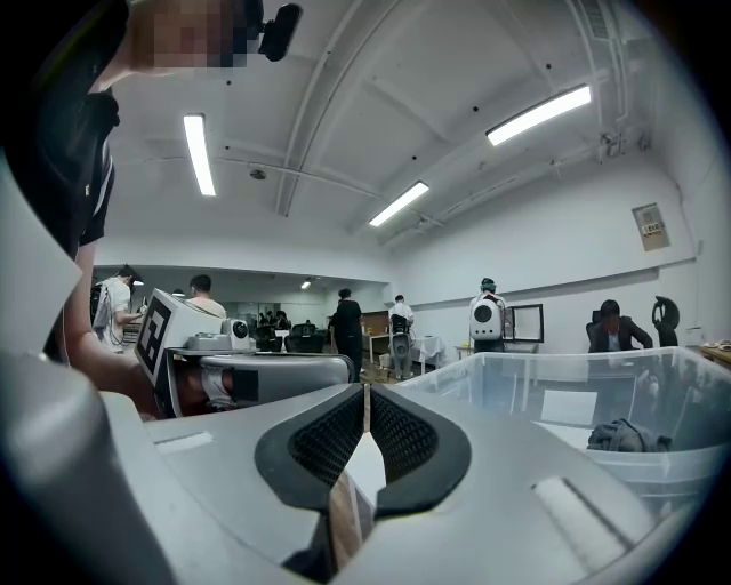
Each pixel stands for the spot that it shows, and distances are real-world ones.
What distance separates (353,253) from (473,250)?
2570mm

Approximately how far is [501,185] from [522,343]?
93.13 inches

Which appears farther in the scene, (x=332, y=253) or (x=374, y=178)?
(x=332, y=253)

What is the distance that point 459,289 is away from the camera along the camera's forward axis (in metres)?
3.060

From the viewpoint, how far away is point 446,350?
335.2 cm

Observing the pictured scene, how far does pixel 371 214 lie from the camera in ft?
10.807

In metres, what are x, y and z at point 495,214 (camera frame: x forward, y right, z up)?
(2.364, 2.200, 1.433)

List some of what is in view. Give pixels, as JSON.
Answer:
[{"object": "bin", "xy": [537, 395]}, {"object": "grey garment", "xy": [623, 434]}]

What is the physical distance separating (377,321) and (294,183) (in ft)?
13.536

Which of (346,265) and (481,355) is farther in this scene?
(346,265)

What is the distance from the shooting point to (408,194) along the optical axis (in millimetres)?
2104

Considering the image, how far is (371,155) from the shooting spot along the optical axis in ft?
6.826

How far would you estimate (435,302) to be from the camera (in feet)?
11.579

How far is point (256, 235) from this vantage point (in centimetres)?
291.0

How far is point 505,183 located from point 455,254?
1538 millimetres

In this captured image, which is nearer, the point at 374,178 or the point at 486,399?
the point at 486,399

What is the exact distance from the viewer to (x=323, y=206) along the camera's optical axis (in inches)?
125.69

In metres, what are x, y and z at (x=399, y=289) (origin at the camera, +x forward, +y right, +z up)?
(4.457, 0.872, 0.226)
